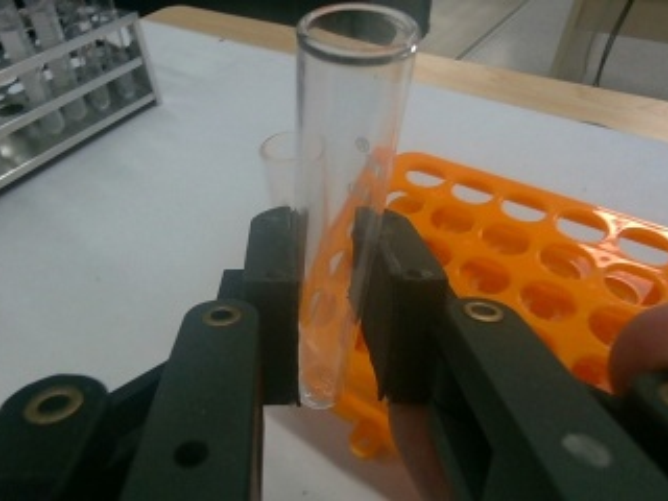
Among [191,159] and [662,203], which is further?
[191,159]

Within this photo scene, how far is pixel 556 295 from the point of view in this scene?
0.167 m

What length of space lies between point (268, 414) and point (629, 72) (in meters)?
1.982

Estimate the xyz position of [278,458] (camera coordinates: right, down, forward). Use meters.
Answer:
(-0.022, 0.081, 0.174)

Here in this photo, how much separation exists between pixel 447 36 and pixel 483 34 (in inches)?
6.36

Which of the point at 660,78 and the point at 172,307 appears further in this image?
the point at 660,78

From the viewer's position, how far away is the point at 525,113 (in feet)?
1.130

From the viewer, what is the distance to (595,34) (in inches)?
51.63

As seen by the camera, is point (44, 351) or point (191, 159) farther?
point (191, 159)

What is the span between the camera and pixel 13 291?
0.232m

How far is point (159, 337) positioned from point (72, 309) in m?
0.054

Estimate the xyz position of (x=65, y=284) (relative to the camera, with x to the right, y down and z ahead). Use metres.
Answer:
(-0.147, 0.019, 0.235)

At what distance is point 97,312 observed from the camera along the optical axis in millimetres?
223

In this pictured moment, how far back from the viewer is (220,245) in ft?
0.839

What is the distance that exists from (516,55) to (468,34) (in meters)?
0.288

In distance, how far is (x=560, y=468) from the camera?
40mm

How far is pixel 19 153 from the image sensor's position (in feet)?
0.961
